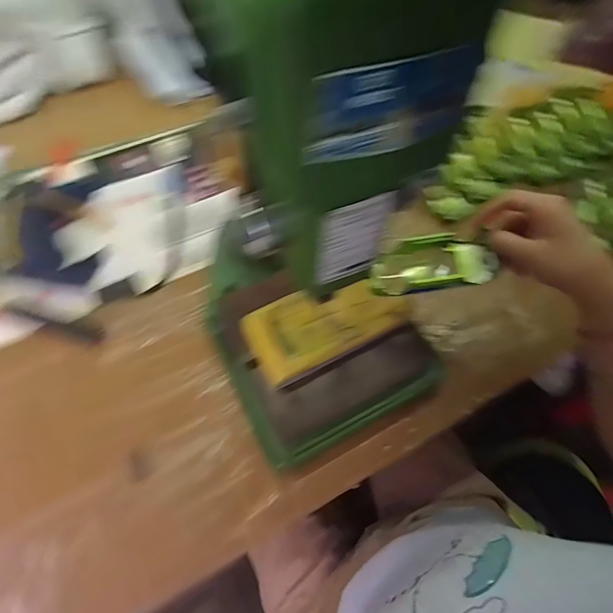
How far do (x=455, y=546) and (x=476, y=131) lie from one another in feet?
2.028

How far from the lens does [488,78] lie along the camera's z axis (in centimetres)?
72.5

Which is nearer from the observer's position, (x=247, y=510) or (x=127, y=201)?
(x=247, y=510)

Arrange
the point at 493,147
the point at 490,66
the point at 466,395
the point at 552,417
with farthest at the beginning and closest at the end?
the point at 552,417 > the point at 490,66 > the point at 493,147 > the point at 466,395

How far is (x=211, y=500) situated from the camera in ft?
1.238

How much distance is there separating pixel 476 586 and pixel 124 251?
0.511 m

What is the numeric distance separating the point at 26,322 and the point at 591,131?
0.872 m

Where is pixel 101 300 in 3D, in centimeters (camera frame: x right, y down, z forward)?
(-24.6, -0.6, 46.9)

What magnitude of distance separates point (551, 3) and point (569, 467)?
109.5 centimetres

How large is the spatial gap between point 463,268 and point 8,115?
2.348ft

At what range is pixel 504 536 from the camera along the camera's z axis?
0.275m

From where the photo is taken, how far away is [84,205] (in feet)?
1.762

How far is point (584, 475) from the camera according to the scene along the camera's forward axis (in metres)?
0.835

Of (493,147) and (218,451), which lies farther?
(493,147)

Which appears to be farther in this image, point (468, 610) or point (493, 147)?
point (493, 147)

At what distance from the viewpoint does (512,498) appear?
2.785 ft

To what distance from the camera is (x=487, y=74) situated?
2.360ft

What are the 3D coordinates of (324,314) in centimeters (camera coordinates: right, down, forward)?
(1.9, 0.9, 39.3)

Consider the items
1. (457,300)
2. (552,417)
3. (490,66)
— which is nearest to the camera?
(457,300)

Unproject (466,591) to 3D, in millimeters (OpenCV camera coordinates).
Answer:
(112, 199, 248)

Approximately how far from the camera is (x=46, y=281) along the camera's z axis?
18.55 inches

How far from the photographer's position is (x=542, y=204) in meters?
0.327

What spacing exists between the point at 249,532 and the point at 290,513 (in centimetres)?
4.4
